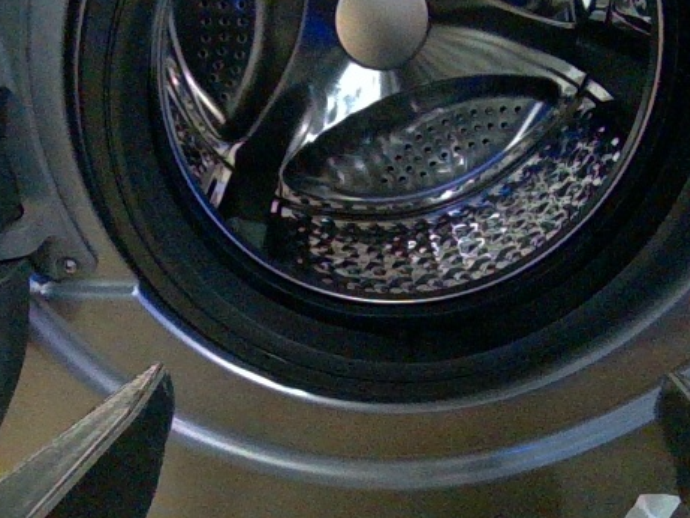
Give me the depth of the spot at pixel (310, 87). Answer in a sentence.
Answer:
The distance between the camera and the spot at pixel (310, 87) comes out to 76.8 cm.
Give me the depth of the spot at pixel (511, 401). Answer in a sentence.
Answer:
The distance between the camera and the spot at pixel (511, 401) comes out to 42.8 cm.
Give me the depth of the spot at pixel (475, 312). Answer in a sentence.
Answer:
The distance between the camera and the spot at pixel (475, 312) comes out to 47.3 cm.
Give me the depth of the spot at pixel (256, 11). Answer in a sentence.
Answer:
The distance between the camera and the spot at pixel (256, 11) comes out to 70.6 cm.
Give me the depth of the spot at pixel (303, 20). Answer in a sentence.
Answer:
The distance between the camera and the spot at pixel (303, 20) comes out to 71.8 cm.
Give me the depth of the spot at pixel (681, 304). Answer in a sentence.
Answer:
The distance between the camera and the spot at pixel (681, 304) comes out to 38.4 cm.
